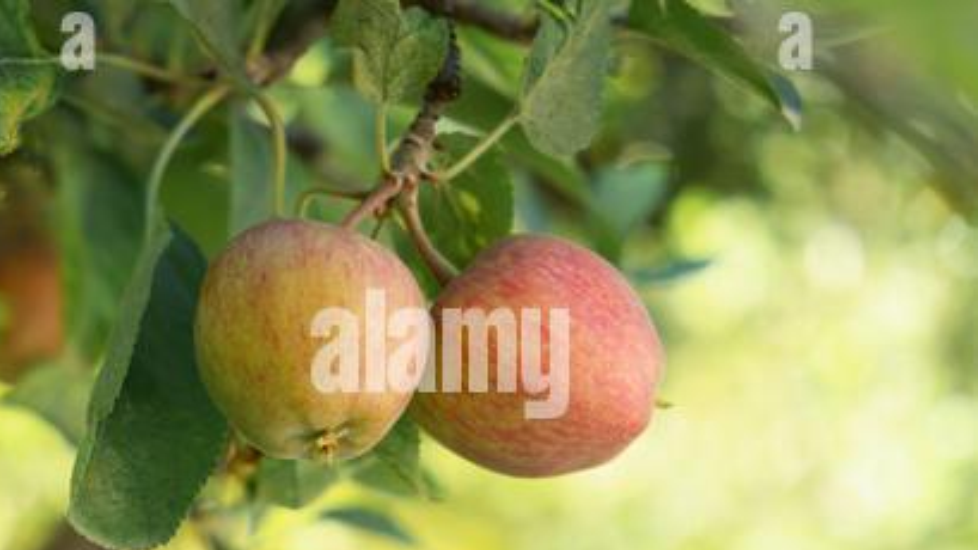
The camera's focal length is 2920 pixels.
**Question:** Tell me the distance from the viewpoint to the stem of leaf @ (173,147).
**Answer:** 90.1 centimeters

**Question:** Tell me the distance from the viewpoint to the twig @ (414,142).
**Answer:** 79.6 centimeters

**Question:** Tell me the distance from the viewpoint to the ripe apple @ (584,359).
**Answer:** 76.5 centimeters

